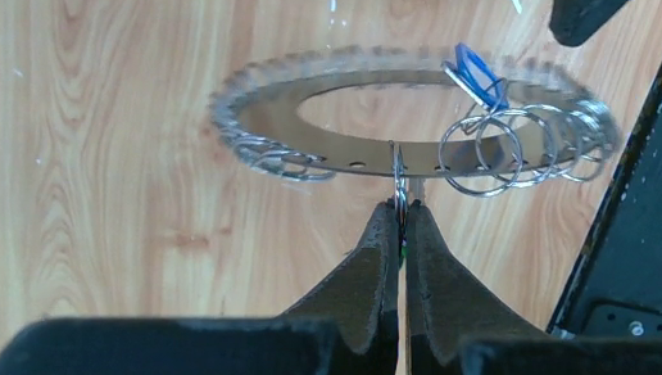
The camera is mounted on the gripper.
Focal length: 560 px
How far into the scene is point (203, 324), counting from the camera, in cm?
3.6 centimeters.
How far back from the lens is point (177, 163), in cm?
41.0 centimeters.
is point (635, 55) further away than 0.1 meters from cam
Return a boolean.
True
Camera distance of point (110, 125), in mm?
405 millimeters.
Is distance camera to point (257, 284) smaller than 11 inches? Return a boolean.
False
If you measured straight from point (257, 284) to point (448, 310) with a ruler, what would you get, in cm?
37.8 centimeters.
